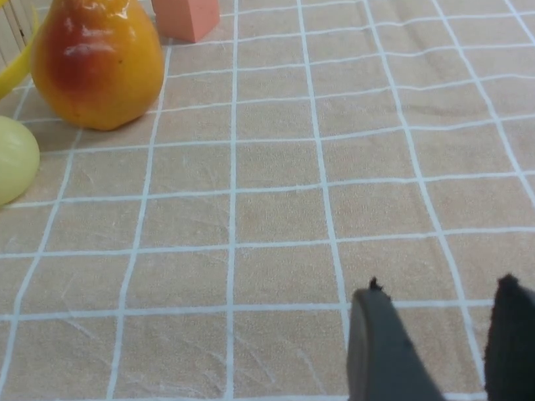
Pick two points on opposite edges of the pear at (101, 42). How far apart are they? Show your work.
Physical span: about 7.3 cm
Opposite edges: (46, 16), (163, 72)
Span in the image = sqrt((163 - 46)^2 + (72 - 16)^2) = 130 px
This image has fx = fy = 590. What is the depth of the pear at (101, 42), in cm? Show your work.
Distance = focal length * physical span / span in the image = 590 * 7.3 / 130 = 33.1 cm
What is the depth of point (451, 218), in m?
0.284
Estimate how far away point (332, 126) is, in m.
0.346
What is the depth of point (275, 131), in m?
0.349
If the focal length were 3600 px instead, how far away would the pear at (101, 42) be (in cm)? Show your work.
Distance = focal length * physical span / span in the image = 3600 * 7.3 / 130 = 202.2 cm
